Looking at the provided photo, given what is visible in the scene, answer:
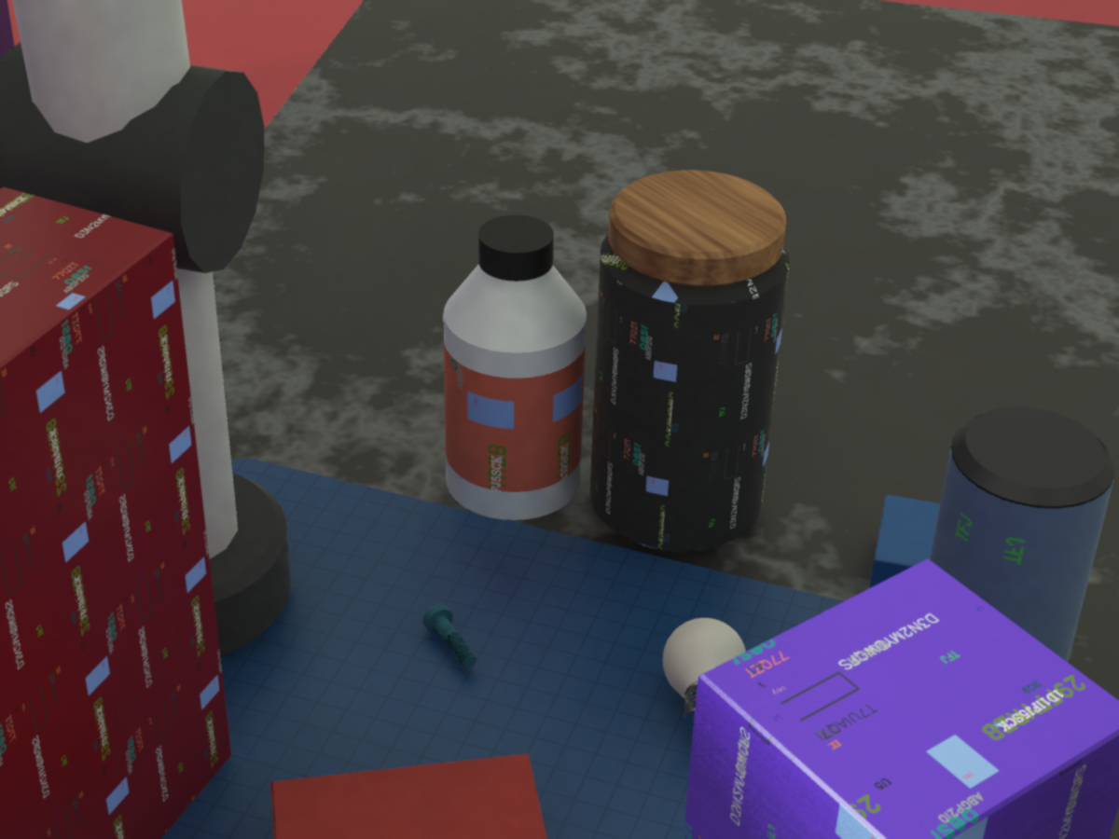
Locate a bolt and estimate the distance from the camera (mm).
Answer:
(443, 626), 715 mm

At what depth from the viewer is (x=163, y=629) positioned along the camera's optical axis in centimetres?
59.9

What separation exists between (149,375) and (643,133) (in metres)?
0.574

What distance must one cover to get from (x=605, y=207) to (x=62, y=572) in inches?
20.60

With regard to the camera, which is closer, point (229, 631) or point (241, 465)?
point (229, 631)

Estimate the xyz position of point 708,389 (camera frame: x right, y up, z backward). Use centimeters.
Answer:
(5.7, 1.2, -71.3)

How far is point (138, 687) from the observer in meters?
0.594

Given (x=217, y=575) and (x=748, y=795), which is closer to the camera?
(x=748, y=795)

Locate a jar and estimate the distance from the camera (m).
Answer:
(686,358), 0.705 m

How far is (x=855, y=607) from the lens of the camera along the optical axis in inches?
17.18

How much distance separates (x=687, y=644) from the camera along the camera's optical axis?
2.234 ft

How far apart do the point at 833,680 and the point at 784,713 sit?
0.016m

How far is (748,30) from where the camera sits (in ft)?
3.934

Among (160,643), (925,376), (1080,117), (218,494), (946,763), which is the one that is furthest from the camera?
(1080,117)

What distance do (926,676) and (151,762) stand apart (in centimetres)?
29.9

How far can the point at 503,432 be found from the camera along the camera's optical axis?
2.480ft

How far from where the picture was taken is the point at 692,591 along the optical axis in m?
0.748

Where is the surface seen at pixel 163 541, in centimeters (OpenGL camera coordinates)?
(-12.5, -3.8, -58.4)

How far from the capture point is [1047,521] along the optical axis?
1.941ft
